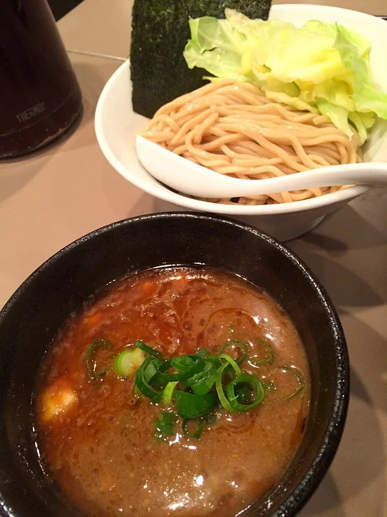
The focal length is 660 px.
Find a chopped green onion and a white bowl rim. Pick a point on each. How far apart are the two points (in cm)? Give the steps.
Chopped green onion: at (221, 389), depth ≈ 33.0 cm
White bowl rim: at (217, 206), depth ≈ 37.7 cm
Offset across the image ≈ 9.5 cm
Depth offset = 37.7 - 33.0 = 4.7 cm
Straight-line distance = √(offset across the image² + depth offset²) = √(9.5² + 4.7²) = 10.6 cm
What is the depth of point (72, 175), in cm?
51.9
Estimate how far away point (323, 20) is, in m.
0.47
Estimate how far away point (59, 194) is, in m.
0.51
